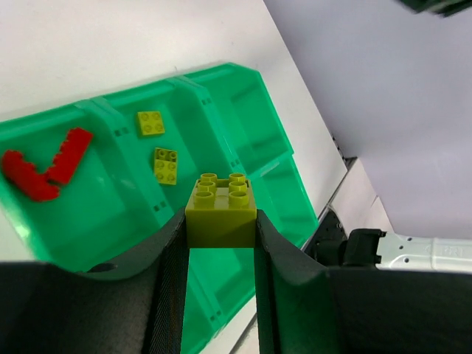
**What depth direction, closer to the camera or farther from it, takes the red lego at x=66, y=161 to the yellow-green lego at x=220, y=210?**
closer

**Left or right: which way does the yellow-green lego at x=220, y=210 travel to reach the red lego at x=66, y=161 in this shot?**
left

**Relative to the red lego at x=66, y=161, which way is the small yellow lego at x=151, y=125 in the photo: right or left?**
right

**Would a 0.75 inches gap between the fingers be too small for the small yellow lego at x=151, y=125?**
yes

